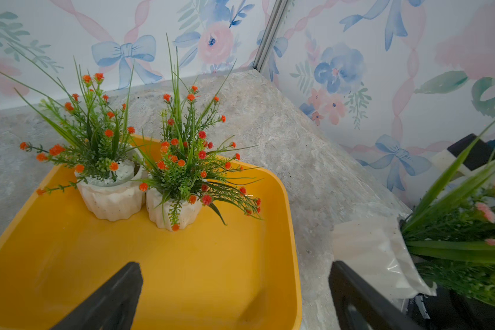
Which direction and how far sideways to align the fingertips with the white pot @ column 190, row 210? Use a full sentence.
With respect to the gripper tips, the lateral displacement of the white pot @ column 190, row 210 is 6.7 cm left.
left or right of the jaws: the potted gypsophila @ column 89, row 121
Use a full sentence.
Relative to the gripper, the potted gypsophila @ column 89, row 121 is on the left.
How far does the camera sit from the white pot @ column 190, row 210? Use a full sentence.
From the look of it, the white pot @ column 190, row 210 is 29.0 cm from the camera.
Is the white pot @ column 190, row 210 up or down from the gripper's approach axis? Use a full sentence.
In the gripper's own frame, the vertical direction toward the white pot @ column 190, row 210 is down.
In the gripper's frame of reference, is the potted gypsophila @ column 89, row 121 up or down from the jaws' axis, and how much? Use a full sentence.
The up/down offset of the potted gypsophila @ column 89, row 121 from the tool axis, in gripper coordinates, is 2.3 cm up.
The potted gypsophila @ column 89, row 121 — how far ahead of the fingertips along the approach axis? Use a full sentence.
Along the tool axis, the potted gypsophila @ column 89, row 121 sits beyond the tool tip by 15.2 cm.
